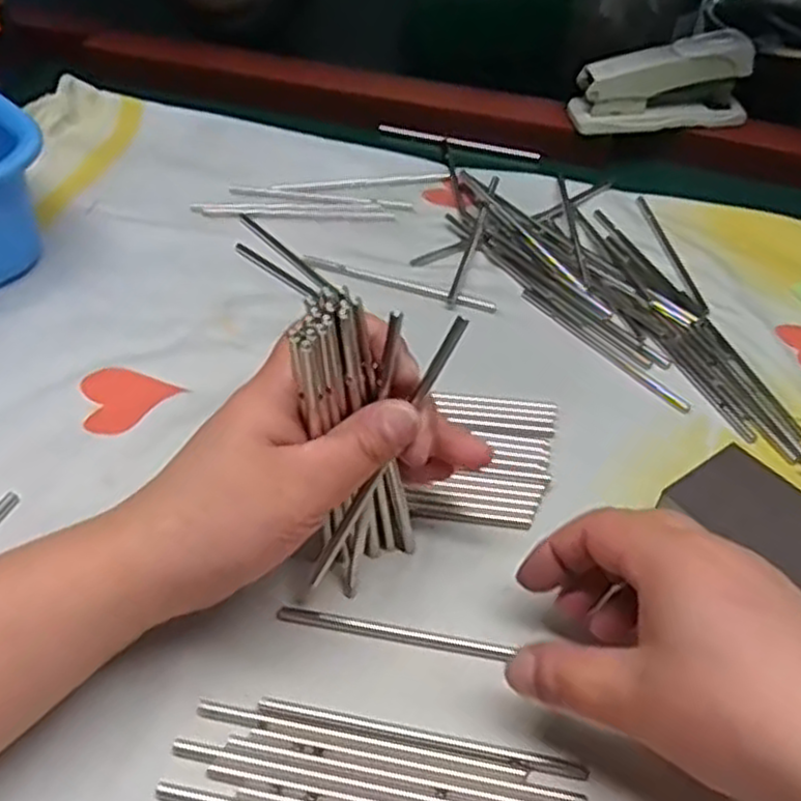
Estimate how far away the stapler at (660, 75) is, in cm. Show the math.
Edge pixels: (576, 83), (752, 70)
Actual size ≈ 12.1 cm
Apparent size = √((752 - 576)² + (83 - 70)²) = 176 px
Focal length ≈ 780 px
Distance = focal length · actual size / apparent size = 780 · 12.1 / 176 = 53.6 cm
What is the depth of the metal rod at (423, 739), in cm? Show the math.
Edge pixels: (256, 705), (589, 774)
Actual size ≈ 12.3 cm
Apparent size = √((589 - 256)² + (774 - 705)²) = 340 px
Distance = focal length · actual size / apparent size = 780 · 12.3 / 340 = 28.2 cm
